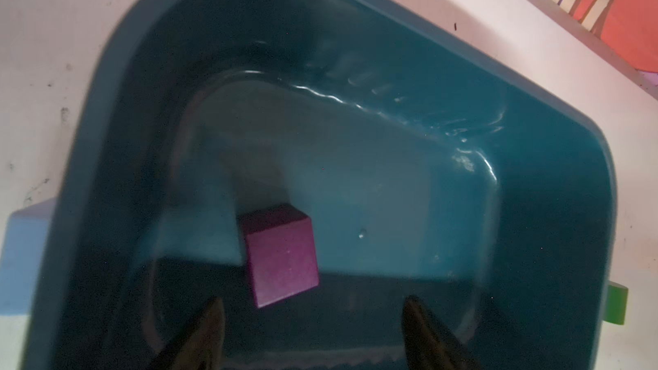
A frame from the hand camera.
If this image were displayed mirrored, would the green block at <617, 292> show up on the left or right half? Left.
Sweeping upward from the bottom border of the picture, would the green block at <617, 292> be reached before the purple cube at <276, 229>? Yes.
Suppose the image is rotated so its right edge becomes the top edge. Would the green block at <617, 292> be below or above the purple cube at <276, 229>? Above.
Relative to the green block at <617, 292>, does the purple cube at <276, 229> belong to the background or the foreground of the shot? The foreground.
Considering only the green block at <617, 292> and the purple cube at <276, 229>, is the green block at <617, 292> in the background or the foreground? The background.
